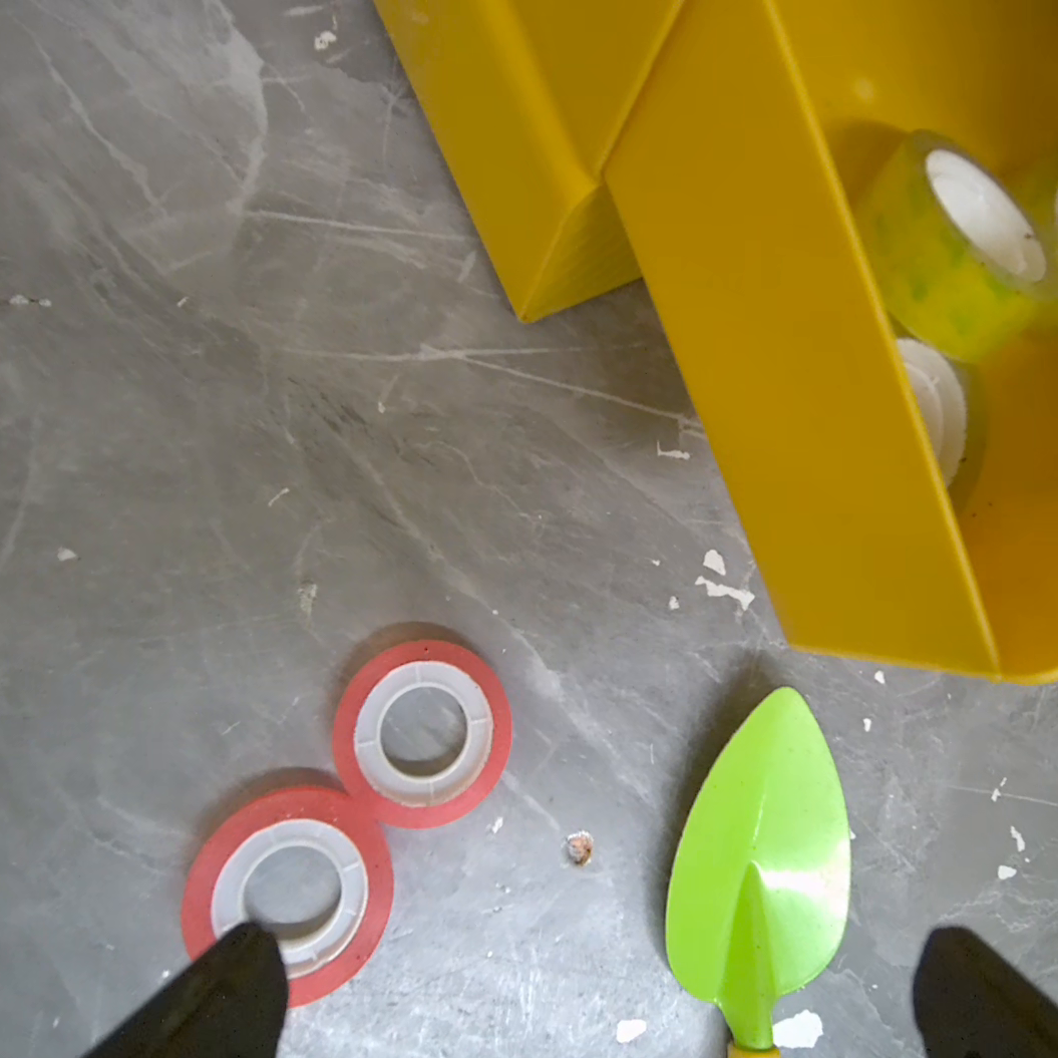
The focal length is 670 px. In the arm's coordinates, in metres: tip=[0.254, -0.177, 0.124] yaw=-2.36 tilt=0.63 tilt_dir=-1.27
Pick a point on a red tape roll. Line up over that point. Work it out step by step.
Red tape roll: pixel (407, 799)
Spot straight below the gripper: (467, 793)
Offset right in the image ≈ -0.017 m
Offset up in the image ≈ -0.001 m
Image right, in the arm's axes = (cos(yaw), sin(yaw)) = (cos(-2.36), sin(-2.36)) = (-0.710, -0.704)
Image up, in the arm's axes = (-sin(yaw), cos(yaw)) = (0.704, -0.710)
Move = offset right × image right + offset up × image up = -0.017 × (-0.710, -0.704) + (-0.001) × (0.704, -0.710) = (0.011, 0.013) m
Goal = tip + move = (0.254, -0.177) + (0.011, 0.013) = (0.265, -0.164) m
Length of the move = √(0.011² + 0.013²) = 0.017 m
Lined up before moving (within 0.02 m)? 0.017 < 0.02, so yes
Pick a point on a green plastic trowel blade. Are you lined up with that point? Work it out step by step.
Green plastic trowel blade: pixel (761, 870)
Spot straight below the gripper: (467, 793)
Offset right in the image ≈ 0.105 m
Offset up in the image ≈ -0.033 m
Image right, in the arm's axes = (cos(yaw), sin(yaw)) = (cos(-2.36), sin(-2.36)) = (-0.710, -0.704)
Image up, in the arm's axes = (-sin(yaw), cos(yaw)) = (0.704, -0.710)
Move = offset right × image right + offset up × image up = 0.105 × (-0.710, -0.704) + (-0.033) × (0.704, -0.710) = (-0.098, -0.050) m
Goal = tip + move = (0.254, -0.177) + (-0.098, -0.050) = (0.156, -0.227) m
Length of the move = √((-0.098)² + (-0.050)²) = 0.110 m
Lined up (within 0.02 m)? 0.110 ≥ 0.02, so no
